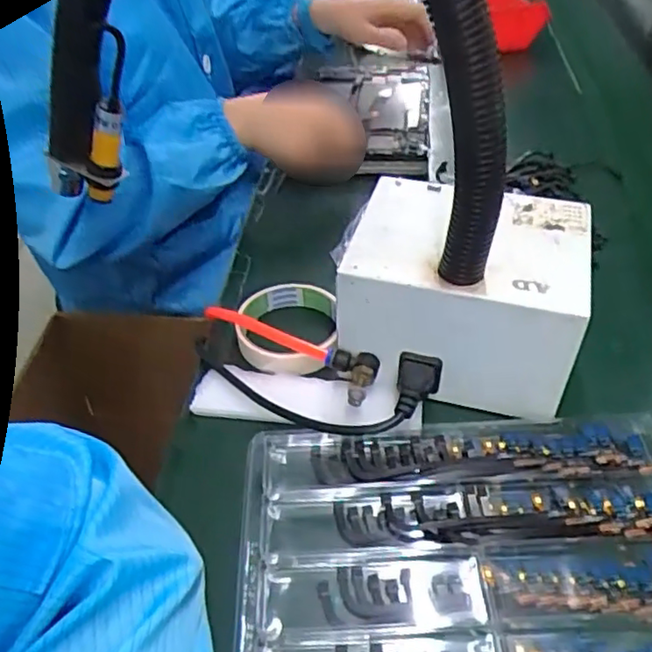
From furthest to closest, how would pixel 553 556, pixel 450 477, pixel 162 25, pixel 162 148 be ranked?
pixel 162 25 → pixel 162 148 → pixel 450 477 → pixel 553 556

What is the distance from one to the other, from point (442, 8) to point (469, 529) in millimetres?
281

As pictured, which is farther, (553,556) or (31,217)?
(31,217)

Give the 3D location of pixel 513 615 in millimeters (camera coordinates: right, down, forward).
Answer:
(100, 155, 331)

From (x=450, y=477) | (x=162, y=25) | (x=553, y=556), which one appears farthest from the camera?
(x=162, y=25)

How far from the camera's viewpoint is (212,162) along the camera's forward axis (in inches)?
22.60

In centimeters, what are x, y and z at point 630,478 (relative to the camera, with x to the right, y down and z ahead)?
(19.0, 9.5, 38.5)

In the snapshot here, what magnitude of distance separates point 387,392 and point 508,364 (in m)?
0.09

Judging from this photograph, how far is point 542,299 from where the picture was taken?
37.2 centimetres

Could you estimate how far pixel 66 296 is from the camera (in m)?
0.80

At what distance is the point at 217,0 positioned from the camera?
2.769 ft

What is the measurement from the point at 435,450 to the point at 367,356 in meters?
0.08

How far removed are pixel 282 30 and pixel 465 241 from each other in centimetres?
56.4

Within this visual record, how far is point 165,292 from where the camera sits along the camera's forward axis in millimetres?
771

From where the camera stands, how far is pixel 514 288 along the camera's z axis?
14.96 inches

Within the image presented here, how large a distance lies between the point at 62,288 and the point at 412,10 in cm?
54.3

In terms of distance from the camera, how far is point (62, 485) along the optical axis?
294 mm

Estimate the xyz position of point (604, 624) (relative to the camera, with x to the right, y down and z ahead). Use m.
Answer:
(0.148, 0.158, 0.328)

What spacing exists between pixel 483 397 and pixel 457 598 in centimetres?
14.2

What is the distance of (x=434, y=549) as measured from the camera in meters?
0.35

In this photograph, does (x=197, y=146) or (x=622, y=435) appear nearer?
(x=622, y=435)

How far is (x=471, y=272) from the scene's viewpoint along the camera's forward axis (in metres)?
0.38

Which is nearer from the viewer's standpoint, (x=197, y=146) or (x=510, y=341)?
(x=510, y=341)
